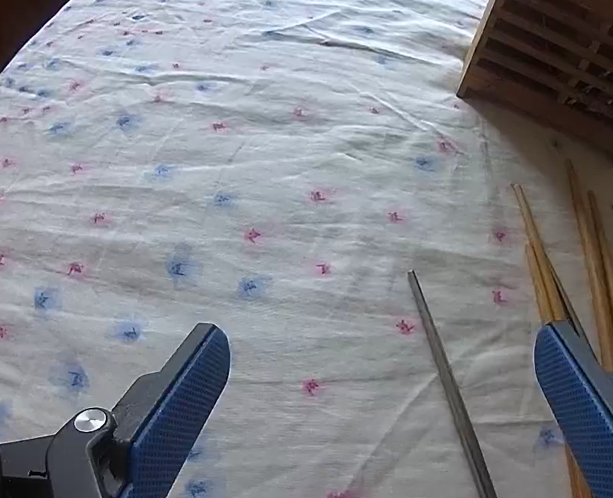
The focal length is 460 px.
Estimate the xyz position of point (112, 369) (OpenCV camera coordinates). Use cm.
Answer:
(-7.6, 4.7, 16.6)

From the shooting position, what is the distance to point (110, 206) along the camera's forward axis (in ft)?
0.675

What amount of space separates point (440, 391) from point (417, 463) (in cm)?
3.3

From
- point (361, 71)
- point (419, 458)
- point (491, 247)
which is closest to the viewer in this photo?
point (419, 458)

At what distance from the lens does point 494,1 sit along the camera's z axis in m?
0.236

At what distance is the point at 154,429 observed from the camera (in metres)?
0.080

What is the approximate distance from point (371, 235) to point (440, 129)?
0.098 metres

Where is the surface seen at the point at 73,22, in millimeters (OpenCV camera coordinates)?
(-181, -159, 284)

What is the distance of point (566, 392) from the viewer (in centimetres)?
8.9

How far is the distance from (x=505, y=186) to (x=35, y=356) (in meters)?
0.256

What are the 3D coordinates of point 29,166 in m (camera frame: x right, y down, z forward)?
(-0.148, -0.039, 0.210)

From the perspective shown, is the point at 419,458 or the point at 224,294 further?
the point at 224,294

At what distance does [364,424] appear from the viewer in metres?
0.168

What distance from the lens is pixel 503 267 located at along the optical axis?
8.58 inches

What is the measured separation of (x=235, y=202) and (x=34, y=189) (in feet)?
0.347

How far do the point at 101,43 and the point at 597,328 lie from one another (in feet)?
1.148

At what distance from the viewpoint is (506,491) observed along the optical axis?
0.156 m

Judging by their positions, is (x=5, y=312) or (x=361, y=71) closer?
(x=5, y=312)

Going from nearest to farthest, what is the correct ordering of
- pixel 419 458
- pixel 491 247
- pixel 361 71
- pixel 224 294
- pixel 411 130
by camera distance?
pixel 419 458 → pixel 224 294 → pixel 491 247 → pixel 411 130 → pixel 361 71

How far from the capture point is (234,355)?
0.177 m

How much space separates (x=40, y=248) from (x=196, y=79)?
13.8 centimetres

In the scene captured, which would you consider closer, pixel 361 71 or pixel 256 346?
pixel 256 346

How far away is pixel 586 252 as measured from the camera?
0.229 m
